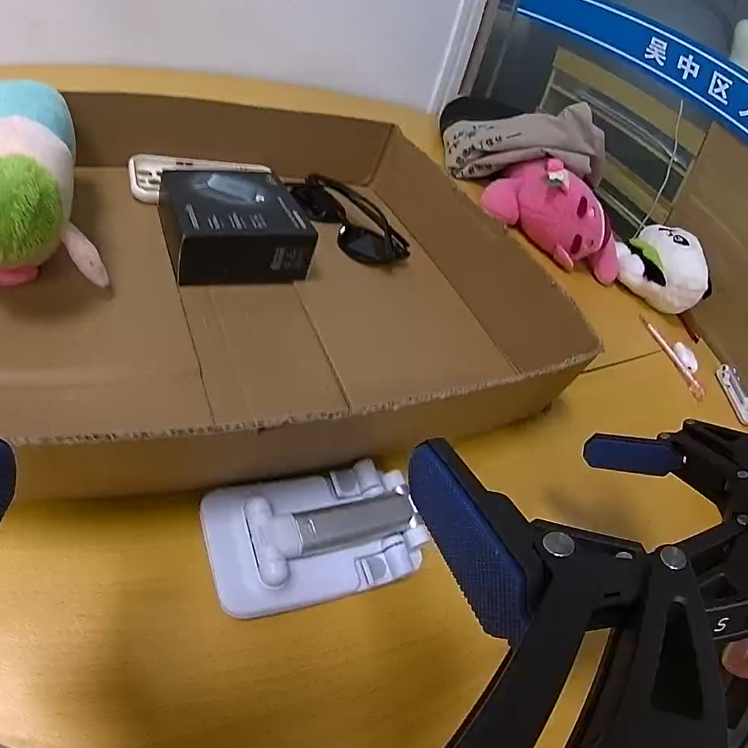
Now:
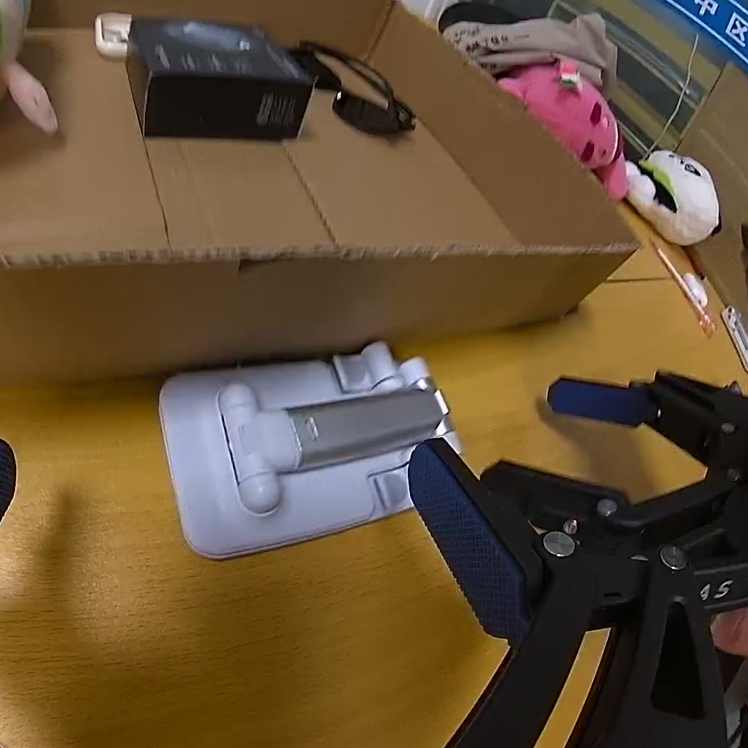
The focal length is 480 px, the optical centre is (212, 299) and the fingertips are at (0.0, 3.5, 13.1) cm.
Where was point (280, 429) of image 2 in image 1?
[288, 528]
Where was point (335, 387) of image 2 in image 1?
[331, 495]
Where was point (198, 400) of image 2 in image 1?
[228, 508]
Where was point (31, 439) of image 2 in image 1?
[103, 539]
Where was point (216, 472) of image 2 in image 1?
[242, 559]
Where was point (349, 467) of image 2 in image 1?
[340, 553]
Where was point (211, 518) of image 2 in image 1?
[239, 590]
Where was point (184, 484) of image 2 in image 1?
[219, 568]
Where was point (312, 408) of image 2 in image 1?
[312, 512]
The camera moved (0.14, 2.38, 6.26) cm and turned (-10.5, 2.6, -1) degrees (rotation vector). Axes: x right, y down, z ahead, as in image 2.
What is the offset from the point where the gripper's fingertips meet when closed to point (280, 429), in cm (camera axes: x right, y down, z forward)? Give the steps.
Match in image 1: (288, 528)
Lens distortion: too large to triangulate
Depth ≈ 14.9 cm
Right of the camera ≈ 2.2 cm
Down from the camera ≈ 4.2 cm
Offset = (right, down, depth) - fingertips = (2.2, 4.2, 14.9) - (0.0, 3.5, 13.1) = (2.2, 0.7, 1.8) cm
Between the fingers? no
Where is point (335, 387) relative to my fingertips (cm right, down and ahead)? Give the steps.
Match in image 1: (331, 495)
Lens distortion: too large to triangulate
Depth ≈ 17.1 cm
Right of the camera ≈ 4.5 cm
Down from the camera ≈ 3.3 cm
Offset = (right, down, depth) - fingertips = (4.5, 3.3, 17.1) - (0.0, 3.5, 13.1) = (4.5, -0.2, 4.0) cm
Between the fingers? no
